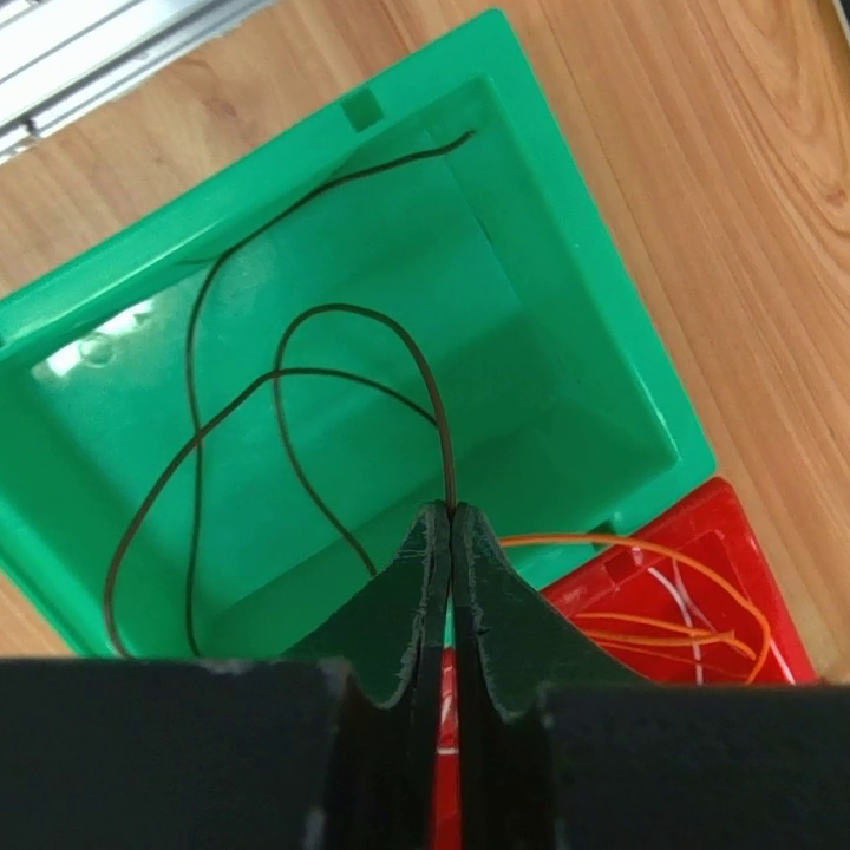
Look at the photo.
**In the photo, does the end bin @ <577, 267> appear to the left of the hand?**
No

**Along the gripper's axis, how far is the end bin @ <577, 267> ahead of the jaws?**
Roughly 58 millimeters

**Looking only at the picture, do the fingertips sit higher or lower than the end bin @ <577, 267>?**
Lower

